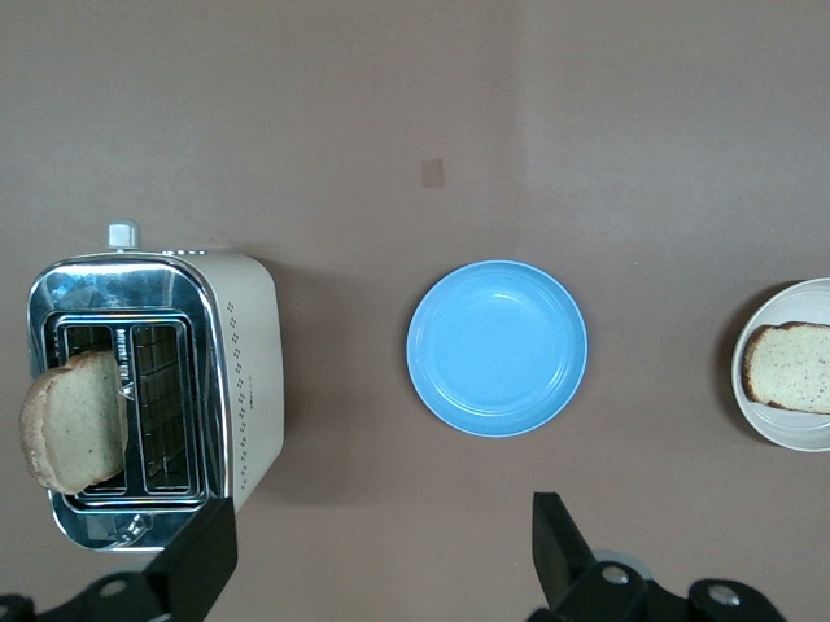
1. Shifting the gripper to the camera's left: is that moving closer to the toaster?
Yes.
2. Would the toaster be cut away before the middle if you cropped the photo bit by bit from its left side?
Yes.
